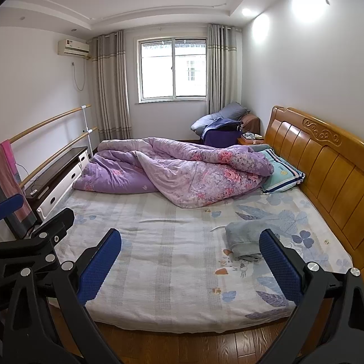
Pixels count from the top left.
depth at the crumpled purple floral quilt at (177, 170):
131.4 cm
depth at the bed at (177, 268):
77.0 cm
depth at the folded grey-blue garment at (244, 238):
82.3 cm
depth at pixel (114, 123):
343.7 cm
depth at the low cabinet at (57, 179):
192.9 cm
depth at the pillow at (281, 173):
129.5 cm
